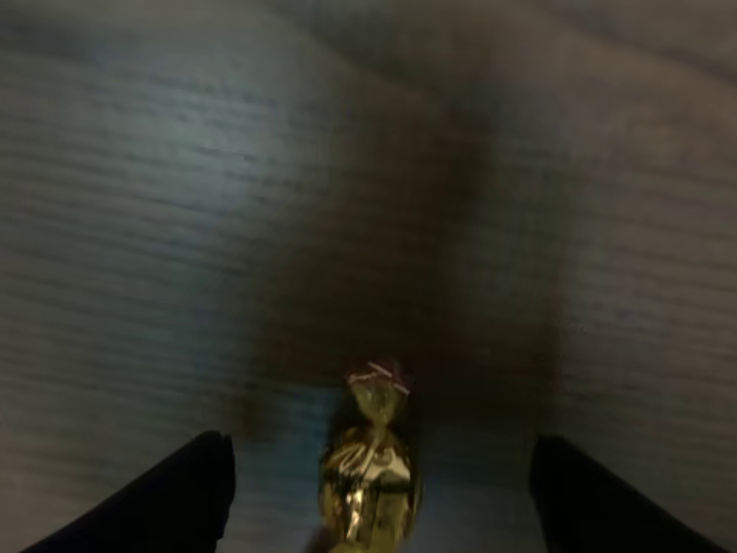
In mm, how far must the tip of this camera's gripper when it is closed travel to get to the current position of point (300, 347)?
31

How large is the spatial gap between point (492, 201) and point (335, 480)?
6.7cm

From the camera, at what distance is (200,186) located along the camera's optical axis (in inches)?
4.24

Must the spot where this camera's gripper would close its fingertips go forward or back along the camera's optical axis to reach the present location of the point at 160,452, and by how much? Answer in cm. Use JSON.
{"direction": "forward", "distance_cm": 2.7}

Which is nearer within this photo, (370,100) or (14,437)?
(370,100)

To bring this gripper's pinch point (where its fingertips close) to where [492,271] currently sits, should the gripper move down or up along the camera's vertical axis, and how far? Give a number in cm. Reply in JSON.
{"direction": "up", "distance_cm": 3.1}

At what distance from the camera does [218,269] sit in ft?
0.368

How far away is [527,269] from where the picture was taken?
0.110 meters

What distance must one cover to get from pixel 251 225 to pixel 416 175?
1.46 inches

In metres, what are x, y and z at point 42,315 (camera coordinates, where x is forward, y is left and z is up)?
(0.116, 0.073, -0.009)

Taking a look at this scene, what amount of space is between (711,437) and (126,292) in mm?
144

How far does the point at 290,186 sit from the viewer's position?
0.107 meters

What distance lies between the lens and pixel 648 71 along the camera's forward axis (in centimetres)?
10.0

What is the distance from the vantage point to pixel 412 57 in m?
0.100

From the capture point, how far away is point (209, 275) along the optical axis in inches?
4.43

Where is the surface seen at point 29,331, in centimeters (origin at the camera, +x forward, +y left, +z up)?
(11.7, 7.7, -1.2)

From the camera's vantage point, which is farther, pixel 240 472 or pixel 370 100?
pixel 240 472

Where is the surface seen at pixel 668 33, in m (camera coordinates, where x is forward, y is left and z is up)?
(0.098, -0.060, 0.049)

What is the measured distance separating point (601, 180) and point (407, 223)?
0.043m

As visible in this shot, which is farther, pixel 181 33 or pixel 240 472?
pixel 240 472

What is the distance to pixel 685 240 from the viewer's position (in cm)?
10.8

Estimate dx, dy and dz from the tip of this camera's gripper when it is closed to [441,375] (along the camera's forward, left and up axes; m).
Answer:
(0.019, -0.012, 0.007)

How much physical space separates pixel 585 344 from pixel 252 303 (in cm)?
7.7

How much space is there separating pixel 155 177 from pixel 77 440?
0.222ft

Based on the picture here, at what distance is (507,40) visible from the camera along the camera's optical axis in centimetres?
9.9
